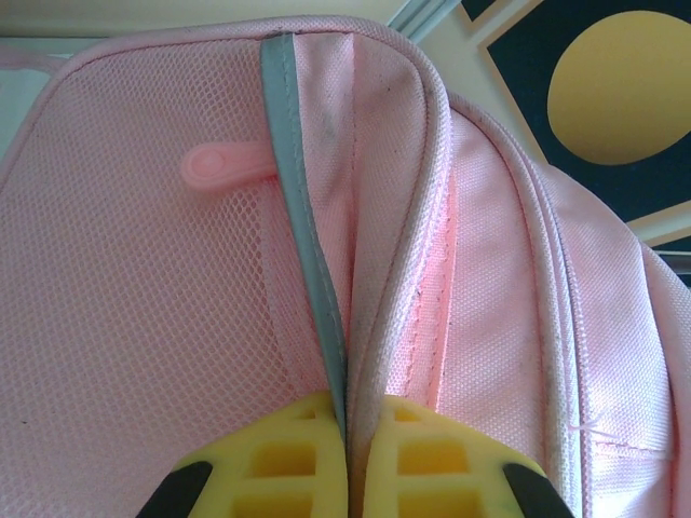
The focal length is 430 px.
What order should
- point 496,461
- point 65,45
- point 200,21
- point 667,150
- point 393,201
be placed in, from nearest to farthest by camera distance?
point 496,461 < point 393,201 < point 65,45 < point 200,21 < point 667,150

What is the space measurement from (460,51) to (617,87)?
0.221 m

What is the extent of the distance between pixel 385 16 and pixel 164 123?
2.044 feet

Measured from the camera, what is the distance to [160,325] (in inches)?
4.46

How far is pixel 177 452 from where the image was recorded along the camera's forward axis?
105 millimetres

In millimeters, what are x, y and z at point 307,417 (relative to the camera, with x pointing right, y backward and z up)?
(-7, -79, -29)

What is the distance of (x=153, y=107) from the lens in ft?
0.412

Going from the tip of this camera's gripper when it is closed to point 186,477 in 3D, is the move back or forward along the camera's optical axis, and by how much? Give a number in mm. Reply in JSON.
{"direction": "back", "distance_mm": 34}

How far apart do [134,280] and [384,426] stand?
81 millimetres

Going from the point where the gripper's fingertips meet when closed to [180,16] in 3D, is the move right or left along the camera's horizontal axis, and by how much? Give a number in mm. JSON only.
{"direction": "left", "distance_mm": 163}

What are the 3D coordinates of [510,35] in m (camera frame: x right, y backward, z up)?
(0.231, -0.586, 0.314)

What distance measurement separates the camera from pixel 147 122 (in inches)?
4.93

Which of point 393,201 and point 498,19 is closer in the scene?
point 393,201

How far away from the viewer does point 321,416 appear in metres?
0.079

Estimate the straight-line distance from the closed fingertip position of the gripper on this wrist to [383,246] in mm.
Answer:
38

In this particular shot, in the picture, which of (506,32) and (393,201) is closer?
(393,201)

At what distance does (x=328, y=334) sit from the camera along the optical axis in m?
0.094

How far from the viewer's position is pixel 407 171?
0.327 feet

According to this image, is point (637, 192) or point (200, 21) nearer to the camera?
point (200, 21)

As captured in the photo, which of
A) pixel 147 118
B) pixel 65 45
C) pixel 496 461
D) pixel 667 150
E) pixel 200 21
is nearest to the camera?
pixel 496 461

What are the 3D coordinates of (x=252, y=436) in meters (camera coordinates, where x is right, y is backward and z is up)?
(-0.015, -0.071, -0.029)

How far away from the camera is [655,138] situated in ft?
1.705

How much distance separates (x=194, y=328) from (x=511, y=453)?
0.266 ft

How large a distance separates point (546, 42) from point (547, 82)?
50 mm

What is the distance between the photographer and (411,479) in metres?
0.060

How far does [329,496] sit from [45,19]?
1.464ft

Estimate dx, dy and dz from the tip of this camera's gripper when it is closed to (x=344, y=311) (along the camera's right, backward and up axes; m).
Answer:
(-0.001, -0.004, 0.023)
